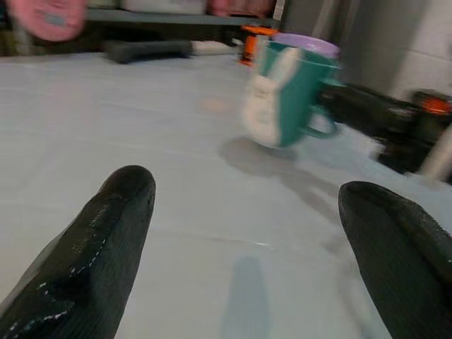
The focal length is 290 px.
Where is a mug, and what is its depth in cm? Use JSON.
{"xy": [291, 74], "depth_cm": 28.0}
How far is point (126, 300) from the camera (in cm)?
7.7
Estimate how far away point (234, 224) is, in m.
0.23
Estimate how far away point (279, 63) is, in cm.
28.5
